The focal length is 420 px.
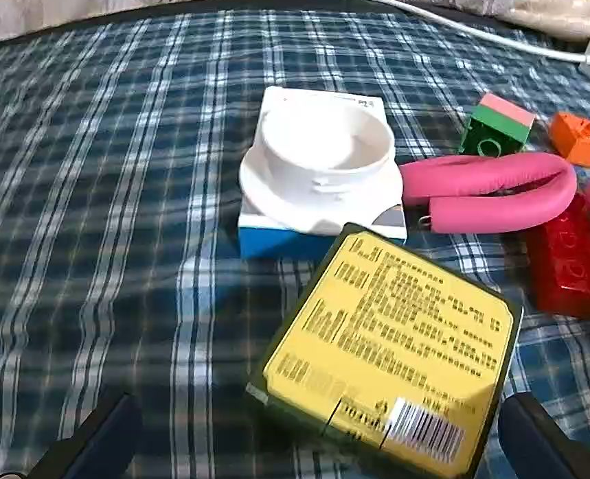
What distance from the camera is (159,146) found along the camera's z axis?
214 millimetres

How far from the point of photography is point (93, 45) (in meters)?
0.308

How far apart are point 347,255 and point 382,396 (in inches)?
1.69

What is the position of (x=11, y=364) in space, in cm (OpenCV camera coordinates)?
(-10.9, 4.5, 12.9)

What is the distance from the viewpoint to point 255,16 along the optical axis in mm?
342

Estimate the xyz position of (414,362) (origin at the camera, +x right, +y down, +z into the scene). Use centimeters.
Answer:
(3.0, 3.1, 10.2)

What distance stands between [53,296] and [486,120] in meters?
0.216

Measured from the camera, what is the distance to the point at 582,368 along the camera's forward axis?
13.8 centimetres

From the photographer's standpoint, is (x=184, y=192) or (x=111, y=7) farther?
(x=111, y=7)

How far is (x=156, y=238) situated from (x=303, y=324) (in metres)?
0.091

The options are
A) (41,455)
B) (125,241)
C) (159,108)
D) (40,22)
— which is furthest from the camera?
(40,22)

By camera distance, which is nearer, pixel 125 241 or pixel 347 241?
pixel 347 241

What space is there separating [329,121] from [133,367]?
11.8cm

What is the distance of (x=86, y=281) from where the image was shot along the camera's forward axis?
157mm

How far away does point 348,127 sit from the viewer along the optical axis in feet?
0.536

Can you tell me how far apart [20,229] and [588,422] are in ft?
0.861

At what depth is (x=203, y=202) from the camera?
187mm

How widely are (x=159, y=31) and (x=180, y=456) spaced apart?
0.332 metres

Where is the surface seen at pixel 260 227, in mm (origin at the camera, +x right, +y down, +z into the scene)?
(-12, -4, 153)

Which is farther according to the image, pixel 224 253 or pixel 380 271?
pixel 224 253

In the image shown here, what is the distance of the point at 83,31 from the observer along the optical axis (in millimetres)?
333

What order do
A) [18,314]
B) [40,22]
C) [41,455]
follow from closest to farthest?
[41,455] < [18,314] < [40,22]

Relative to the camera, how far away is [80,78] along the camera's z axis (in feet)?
0.879
